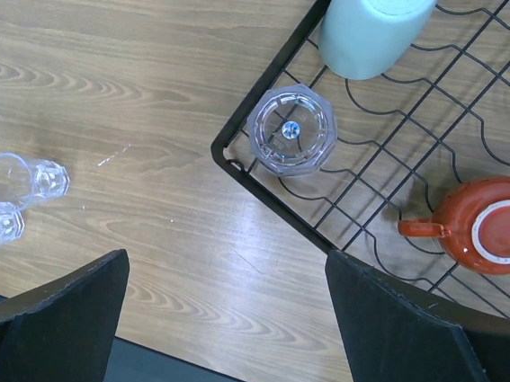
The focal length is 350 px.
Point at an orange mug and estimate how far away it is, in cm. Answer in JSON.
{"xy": [478, 225], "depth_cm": 27.2}
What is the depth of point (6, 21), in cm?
42.5
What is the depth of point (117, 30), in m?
0.396
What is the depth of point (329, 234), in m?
0.368
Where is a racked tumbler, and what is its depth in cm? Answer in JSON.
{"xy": [292, 130], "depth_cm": 26.5}
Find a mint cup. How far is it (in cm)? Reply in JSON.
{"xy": [371, 31], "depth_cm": 24.0}
